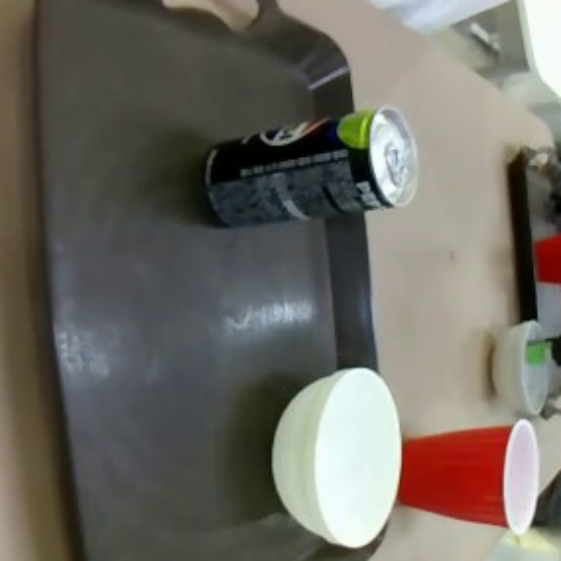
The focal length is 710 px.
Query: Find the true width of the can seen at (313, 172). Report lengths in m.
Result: 0.053 m.
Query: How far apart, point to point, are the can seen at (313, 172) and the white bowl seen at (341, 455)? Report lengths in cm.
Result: 17.0 cm.
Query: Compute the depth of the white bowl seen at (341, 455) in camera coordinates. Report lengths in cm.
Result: 42.6 cm.
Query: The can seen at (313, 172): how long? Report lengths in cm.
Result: 12.0 cm.
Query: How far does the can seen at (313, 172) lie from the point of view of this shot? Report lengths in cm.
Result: 36.2 cm.
